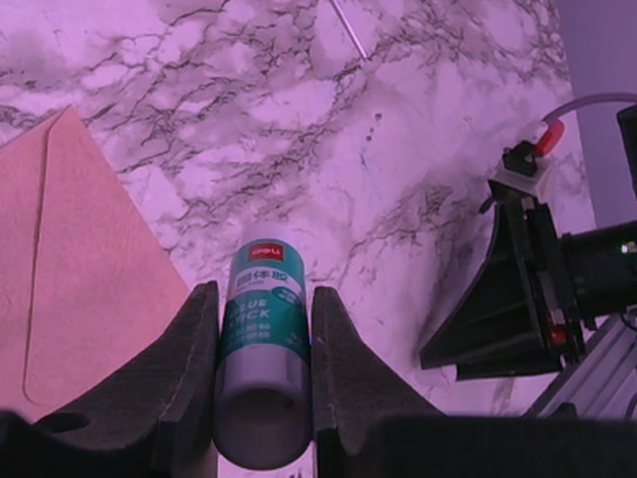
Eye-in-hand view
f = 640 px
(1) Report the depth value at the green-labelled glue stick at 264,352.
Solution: I'd say 10.5 centimeters.
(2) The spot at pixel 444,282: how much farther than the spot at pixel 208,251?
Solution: The spot at pixel 444,282 is farther by 16.2 centimeters.
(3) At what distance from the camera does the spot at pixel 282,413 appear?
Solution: The spot at pixel 282,413 sits about 7.9 centimeters away.
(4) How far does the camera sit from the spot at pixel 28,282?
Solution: Approximately 24.6 centimeters.
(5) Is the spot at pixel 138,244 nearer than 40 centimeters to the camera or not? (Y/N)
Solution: Y
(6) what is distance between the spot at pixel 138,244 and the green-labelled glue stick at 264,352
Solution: My estimate is 19.4 centimeters.
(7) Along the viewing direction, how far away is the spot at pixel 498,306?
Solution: About 41.9 centimeters from the camera.
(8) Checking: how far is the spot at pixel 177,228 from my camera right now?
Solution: 30.2 centimeters from the camera.
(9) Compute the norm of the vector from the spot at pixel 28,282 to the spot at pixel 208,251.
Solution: About 9.2 centimeters.
